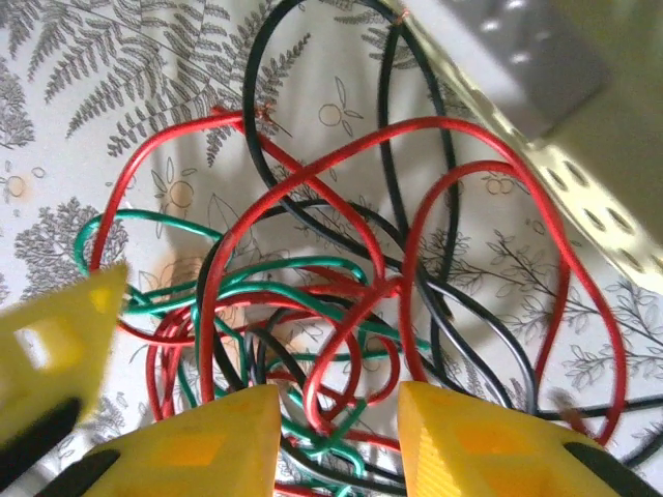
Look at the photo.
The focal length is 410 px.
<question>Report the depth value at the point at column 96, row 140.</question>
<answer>roughly 0.167 meters</answer>
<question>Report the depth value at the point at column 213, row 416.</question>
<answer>roughly 0.074 meters</answer>
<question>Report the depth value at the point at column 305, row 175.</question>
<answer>roughly 0.103 meters</answer>
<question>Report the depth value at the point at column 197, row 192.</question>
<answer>roughly 0.160 meters</answer>
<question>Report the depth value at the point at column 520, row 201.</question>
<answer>roughly 0.136 meters</answer>
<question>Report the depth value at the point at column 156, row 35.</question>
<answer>roughly 0.159 meters</answer>
